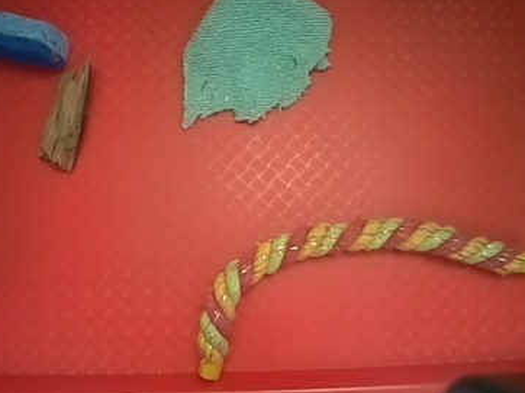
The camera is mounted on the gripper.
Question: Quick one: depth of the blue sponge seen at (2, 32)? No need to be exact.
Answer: The blue sponge seen at (2, 32) sits about 26 cm away.

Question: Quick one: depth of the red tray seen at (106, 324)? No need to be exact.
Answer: The red tray seen at (106, 324) sits about 27 cm away.

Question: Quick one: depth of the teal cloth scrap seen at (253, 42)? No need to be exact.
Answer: The teal cloth scrap seen at (253, 42) sits about 28 cm away.

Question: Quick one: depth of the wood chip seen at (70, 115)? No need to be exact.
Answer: The wood chip seen at (70, 115) sits about 27 cm away.

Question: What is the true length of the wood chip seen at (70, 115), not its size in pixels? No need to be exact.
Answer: around 6 cm

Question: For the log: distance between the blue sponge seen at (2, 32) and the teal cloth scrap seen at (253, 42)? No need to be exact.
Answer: Looks like 14 cm.

